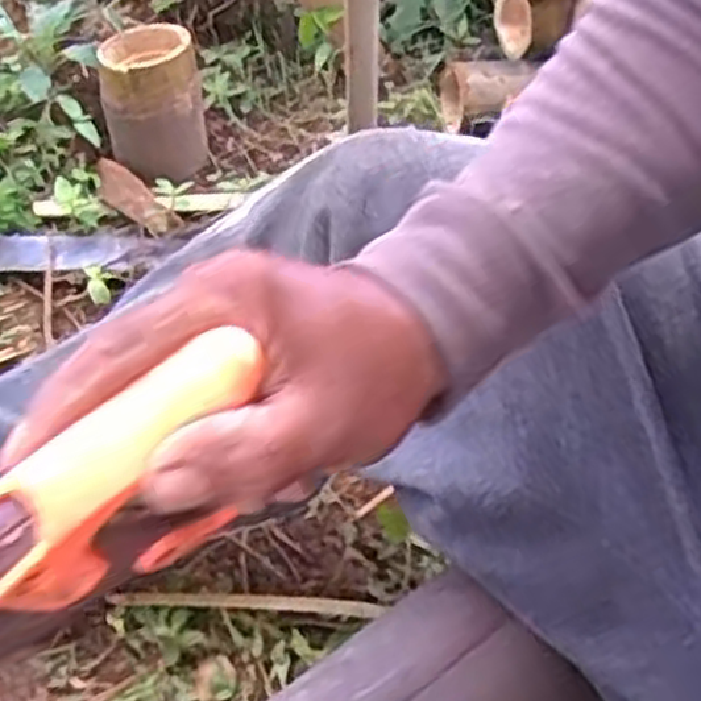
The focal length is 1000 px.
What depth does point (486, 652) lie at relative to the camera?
0.492 m

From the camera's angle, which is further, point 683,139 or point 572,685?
point 572,685

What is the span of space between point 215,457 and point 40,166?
24.45 inches

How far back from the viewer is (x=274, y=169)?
0.915m

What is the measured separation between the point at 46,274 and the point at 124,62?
0.662 feet

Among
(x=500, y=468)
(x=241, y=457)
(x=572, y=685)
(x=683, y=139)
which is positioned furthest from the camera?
(x=572, y=685)

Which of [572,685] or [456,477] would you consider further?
[572,685]

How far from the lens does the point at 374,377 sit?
318 millimetres

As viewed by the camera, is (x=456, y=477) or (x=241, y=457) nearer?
(x=241, y=457)

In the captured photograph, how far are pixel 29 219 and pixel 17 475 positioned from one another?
0.615 m

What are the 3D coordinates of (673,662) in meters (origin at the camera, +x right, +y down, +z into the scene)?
(0.123, 0.119, 0.438)

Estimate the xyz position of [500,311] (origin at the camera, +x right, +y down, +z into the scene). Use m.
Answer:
(0.049, -0.014, 0.349)

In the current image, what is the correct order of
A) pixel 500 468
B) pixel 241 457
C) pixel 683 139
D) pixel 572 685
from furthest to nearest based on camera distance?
pixel 572 685 → pixel 500 468 → pixel 683 139 → pixel 241 457

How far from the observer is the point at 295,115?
0.942m

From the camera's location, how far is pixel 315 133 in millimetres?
938

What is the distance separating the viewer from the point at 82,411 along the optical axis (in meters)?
0.293

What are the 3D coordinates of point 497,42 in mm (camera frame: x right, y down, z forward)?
(144, -304, 978)

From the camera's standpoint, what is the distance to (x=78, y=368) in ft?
0.966

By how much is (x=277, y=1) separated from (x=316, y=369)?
0.744m

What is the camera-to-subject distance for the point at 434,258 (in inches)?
13.61

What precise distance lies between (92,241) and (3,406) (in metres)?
0.268

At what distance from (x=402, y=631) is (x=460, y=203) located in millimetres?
225

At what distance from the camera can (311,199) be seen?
0.507 metres
